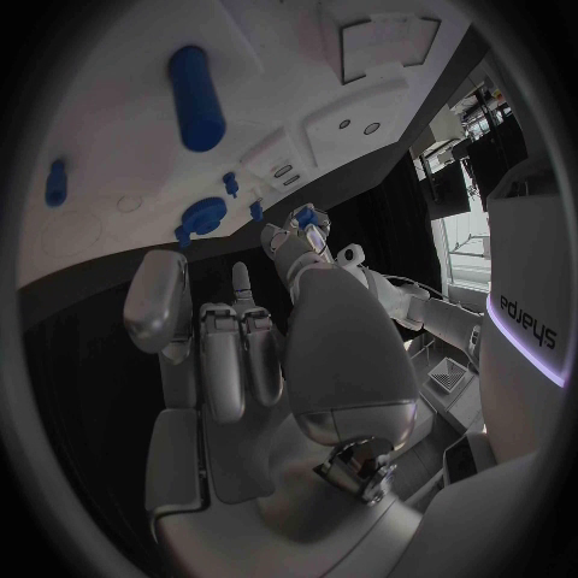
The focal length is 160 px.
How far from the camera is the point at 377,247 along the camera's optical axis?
124.1 centimetres

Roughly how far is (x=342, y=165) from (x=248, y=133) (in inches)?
8.66

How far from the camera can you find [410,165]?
104.5cm

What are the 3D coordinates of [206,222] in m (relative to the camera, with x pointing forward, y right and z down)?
(0.184, -0.100, -0.068)

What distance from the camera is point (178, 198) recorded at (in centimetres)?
13.5

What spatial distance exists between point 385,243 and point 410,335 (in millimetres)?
725

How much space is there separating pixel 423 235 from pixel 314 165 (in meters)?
1.500

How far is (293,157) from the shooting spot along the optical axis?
15.8 centimetres

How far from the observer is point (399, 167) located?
1.076m

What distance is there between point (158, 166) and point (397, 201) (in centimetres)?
160.4

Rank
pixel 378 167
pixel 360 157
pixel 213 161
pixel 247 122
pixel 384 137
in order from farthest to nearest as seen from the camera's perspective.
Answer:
pixel 378 167 > pixel 360 157 > pixel 384 137 > pixel 213 161 > pixel 247 122

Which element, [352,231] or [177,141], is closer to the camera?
[177,141]

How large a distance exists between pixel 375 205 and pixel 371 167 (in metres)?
1.088

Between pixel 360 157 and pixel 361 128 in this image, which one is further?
pixel 360 157

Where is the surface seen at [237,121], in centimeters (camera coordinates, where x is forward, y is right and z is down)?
(9.1, -3.4, -9.8)

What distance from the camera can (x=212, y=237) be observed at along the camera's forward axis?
0.323 metres

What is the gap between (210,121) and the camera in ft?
0.117

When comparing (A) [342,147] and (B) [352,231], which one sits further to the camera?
(B) [352,231]

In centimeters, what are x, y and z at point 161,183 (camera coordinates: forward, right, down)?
(10.2, -10.4, -7.1)

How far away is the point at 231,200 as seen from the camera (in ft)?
0.687

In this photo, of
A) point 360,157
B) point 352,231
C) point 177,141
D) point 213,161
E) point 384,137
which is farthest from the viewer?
point 352,231

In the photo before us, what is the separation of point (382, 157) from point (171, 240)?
1.401ft

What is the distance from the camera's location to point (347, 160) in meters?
0.228
